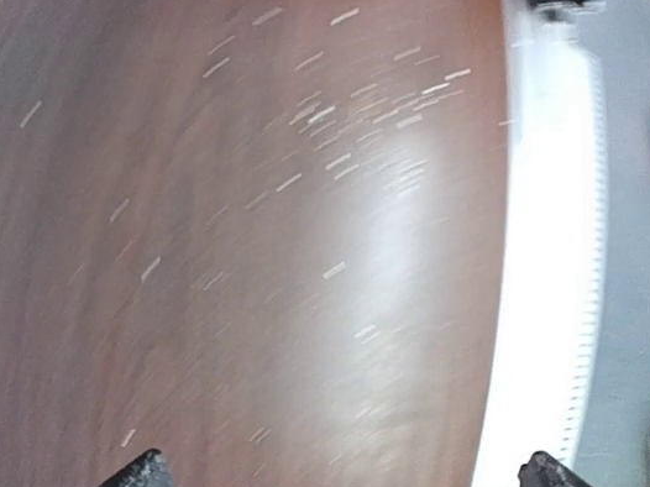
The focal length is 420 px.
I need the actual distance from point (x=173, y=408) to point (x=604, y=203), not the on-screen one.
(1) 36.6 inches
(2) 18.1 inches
2
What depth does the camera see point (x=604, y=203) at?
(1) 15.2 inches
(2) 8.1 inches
1
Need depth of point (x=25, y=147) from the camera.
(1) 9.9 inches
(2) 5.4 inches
1
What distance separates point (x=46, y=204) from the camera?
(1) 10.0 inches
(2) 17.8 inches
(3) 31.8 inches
1
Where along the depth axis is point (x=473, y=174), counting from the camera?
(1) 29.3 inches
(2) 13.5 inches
2
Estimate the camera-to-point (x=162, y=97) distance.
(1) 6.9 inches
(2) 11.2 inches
2
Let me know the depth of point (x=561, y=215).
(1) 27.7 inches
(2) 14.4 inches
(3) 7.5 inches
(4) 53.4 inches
2
